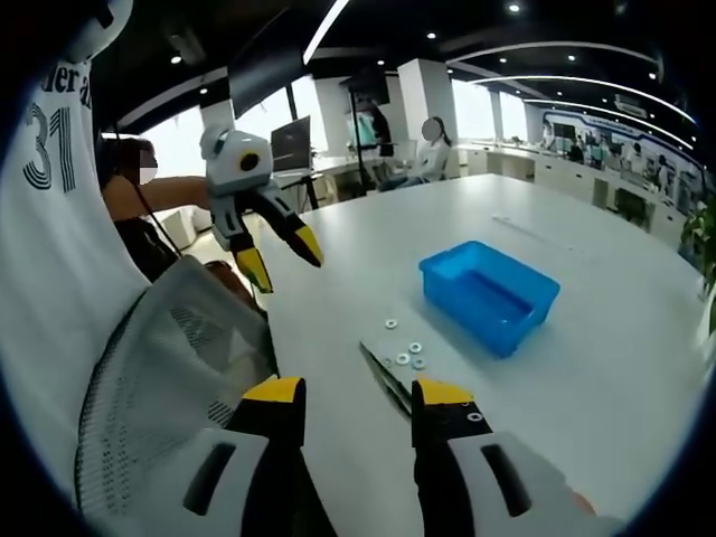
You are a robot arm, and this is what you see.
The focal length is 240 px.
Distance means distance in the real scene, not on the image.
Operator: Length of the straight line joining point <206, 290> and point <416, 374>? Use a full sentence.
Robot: The segment joining point <206, 290> and point <416, 374> has a length of 27.5 cm.
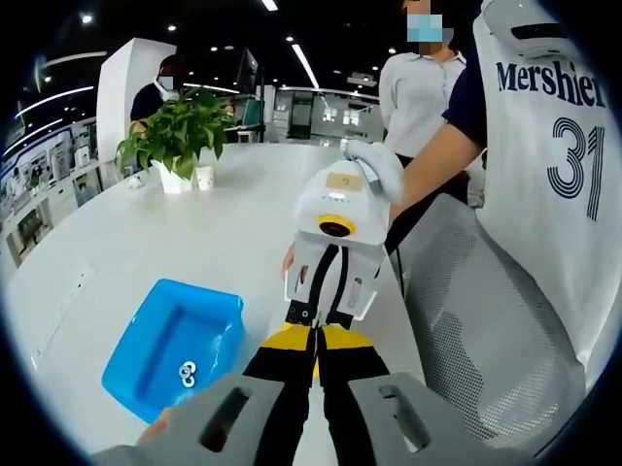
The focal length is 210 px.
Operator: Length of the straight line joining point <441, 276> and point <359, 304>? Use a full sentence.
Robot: The segment joining point <441, 276> and point <359, 304> has a length of 19.0 cm.
